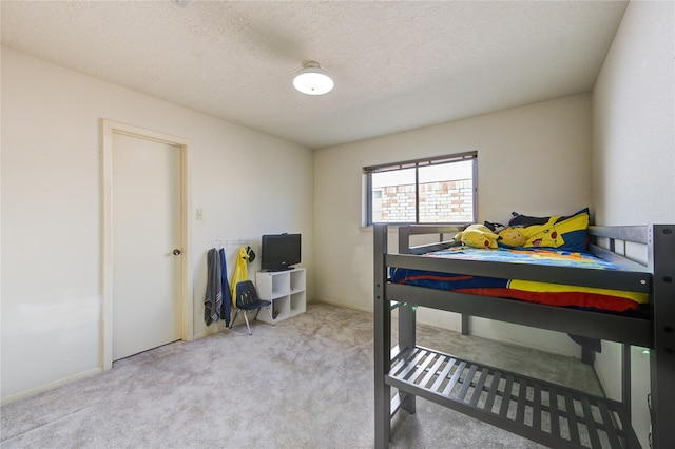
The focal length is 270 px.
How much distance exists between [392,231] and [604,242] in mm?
1896

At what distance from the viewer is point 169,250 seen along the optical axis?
2717 mm

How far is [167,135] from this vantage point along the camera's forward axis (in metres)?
2.60

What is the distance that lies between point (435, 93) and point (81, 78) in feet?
9.32

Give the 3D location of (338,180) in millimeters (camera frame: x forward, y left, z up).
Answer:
(3965, -8, 637)

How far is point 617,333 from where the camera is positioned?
32.2 inches

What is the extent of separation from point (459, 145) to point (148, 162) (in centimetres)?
316

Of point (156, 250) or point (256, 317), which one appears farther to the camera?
point (256, 317)

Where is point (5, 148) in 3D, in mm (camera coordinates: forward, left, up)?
(1785, 2172, 501)

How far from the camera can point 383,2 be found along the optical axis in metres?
1.42

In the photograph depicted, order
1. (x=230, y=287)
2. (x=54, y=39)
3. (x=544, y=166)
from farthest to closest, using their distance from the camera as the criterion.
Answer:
(x=230, y=287), (x=544, y=166), (x=54, y=39)

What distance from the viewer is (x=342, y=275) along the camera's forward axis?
3.91 meters

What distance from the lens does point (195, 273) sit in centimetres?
281

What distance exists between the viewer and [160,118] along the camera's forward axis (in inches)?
101

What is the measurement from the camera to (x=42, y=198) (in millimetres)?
1926

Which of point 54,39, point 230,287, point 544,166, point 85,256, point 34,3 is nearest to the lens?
point 34,3

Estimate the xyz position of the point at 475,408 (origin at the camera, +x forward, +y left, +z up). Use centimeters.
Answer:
(114, -58, -77)

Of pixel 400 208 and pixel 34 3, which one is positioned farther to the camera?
pixel 400 208

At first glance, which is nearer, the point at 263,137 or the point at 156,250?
the point at 156,250

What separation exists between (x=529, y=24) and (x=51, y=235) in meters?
3.42

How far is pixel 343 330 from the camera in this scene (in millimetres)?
2984

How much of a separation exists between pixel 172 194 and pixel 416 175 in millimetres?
2720

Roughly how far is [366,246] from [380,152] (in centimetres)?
126
